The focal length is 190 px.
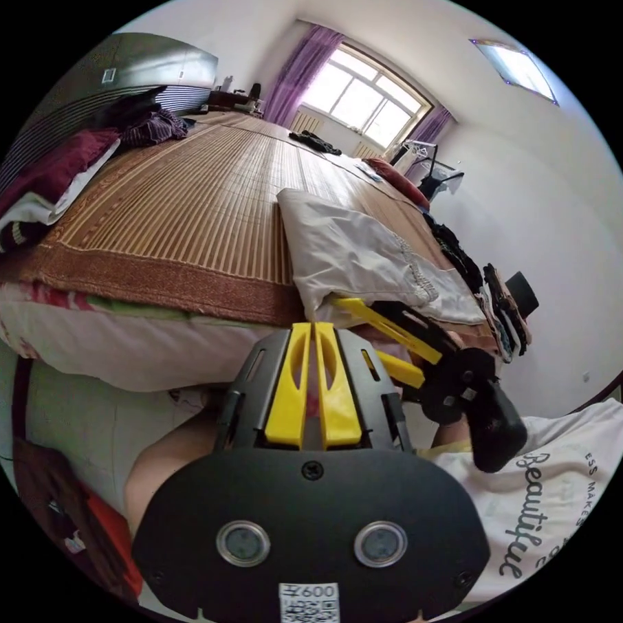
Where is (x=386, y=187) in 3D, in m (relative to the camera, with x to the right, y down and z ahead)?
(0.780, -1.319, 1.741)

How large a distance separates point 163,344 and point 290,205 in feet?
1.504

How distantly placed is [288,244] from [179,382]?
1.271ft

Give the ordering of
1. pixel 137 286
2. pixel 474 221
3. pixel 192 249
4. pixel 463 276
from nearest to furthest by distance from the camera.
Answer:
pixel 137 286 → pixel 192 249 → pixel 463 276 → pixel 474 221

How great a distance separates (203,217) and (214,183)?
0.203 meters

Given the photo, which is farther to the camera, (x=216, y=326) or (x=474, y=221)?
(x=474, y=221)

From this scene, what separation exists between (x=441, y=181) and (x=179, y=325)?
5.131 metres

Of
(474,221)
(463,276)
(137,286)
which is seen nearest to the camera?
(137,286)

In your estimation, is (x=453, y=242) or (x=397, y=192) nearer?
(x=453, y=242)

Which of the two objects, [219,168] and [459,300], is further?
[459,300]

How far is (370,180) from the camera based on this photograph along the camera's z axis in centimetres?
164.4

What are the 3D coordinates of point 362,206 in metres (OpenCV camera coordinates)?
(0.278, -0.584, 0.976)

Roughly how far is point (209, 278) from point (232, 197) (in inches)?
12.71

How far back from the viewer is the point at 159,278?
0.855ft

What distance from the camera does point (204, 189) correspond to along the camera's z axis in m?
0.444

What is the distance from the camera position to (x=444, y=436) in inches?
24.83

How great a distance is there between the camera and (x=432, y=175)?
3.217 metres

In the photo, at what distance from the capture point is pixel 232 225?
16.46 inches

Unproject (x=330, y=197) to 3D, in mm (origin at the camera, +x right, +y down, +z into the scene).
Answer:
(88, -536, 831)

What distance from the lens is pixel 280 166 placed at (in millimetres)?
807

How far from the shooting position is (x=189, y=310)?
0.873 feet

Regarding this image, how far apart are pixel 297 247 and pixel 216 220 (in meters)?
0.207

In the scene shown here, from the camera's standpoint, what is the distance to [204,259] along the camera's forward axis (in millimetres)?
328
